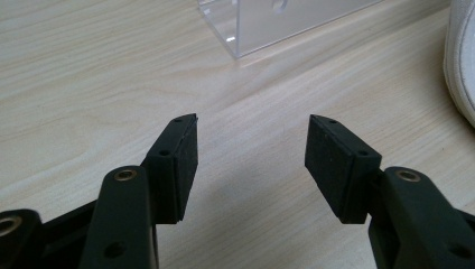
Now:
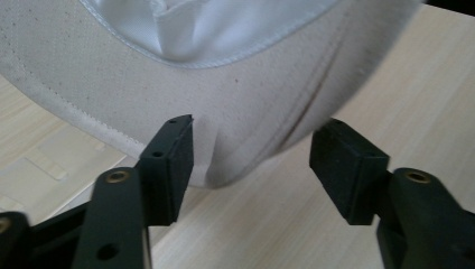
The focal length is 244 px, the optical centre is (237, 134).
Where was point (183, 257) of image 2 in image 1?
[394, 64]
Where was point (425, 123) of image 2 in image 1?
out of view
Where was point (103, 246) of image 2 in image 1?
on the gripper
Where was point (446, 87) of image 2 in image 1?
out of view
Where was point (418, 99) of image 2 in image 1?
out of view
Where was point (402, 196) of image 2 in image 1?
on the gripper
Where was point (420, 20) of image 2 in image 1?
out of view
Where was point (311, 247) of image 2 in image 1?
out of view
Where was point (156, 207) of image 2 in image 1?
on the gripper
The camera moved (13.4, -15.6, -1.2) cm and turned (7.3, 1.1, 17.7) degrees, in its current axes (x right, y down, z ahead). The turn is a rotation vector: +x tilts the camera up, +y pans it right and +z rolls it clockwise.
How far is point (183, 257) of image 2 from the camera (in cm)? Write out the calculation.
In image 1: (394, 64)
Lens distortion: small
With the camera's turn undone = (394, 64) rotated by (-7.3, -1.1, -17.7) degrees = (359, 56)
Parallax in y = 56 - 257 = -201 px
Pixels from centre = 56 - 134 = -78 px
Depth = (focal length * move down - pixels from centre * move ahead) / parallax = (244 * (-15.6) - (-78) * (-1.2)) / (-201) = (-3806.4 - 93.6) / (-201) = -3900 / (-201) = 19.4 cm
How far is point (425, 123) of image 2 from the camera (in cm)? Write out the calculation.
In image 1: out of view, so can't triangulate
Depth: about 23.1 cm
